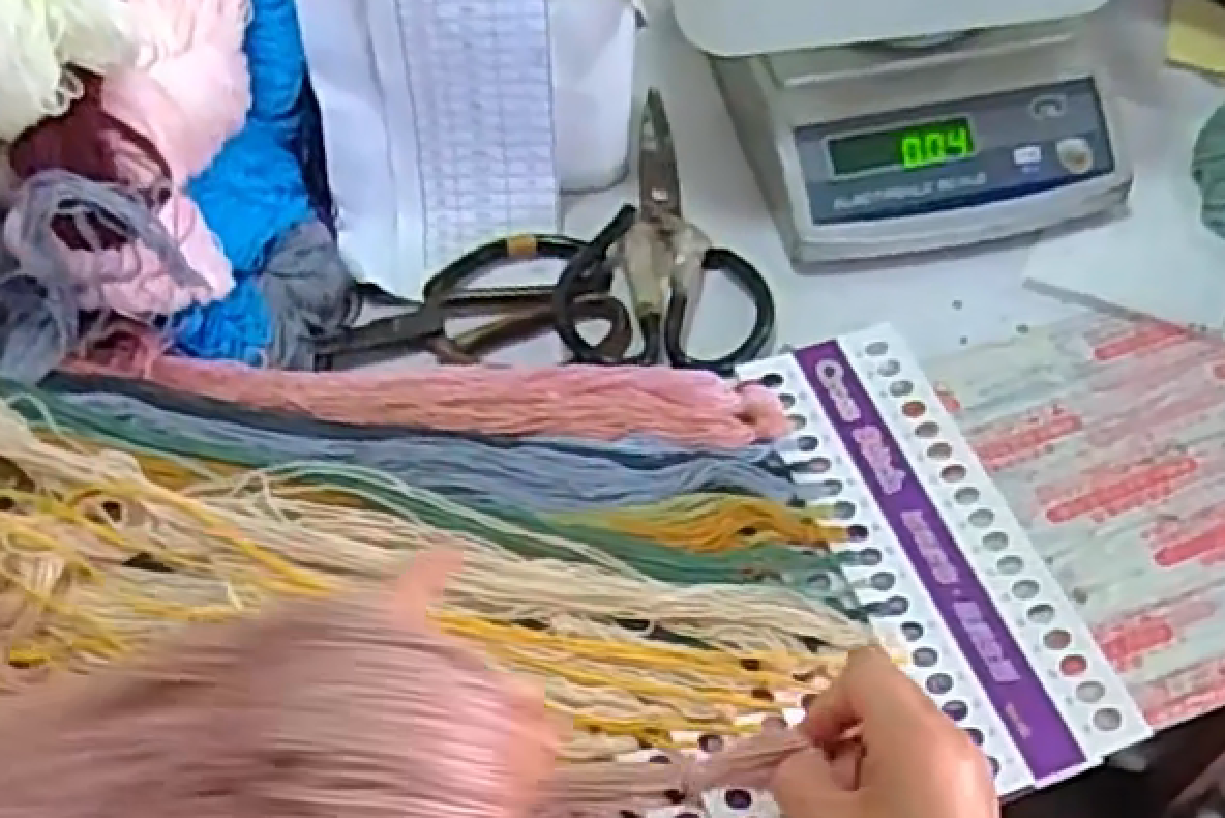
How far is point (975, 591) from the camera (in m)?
0.544
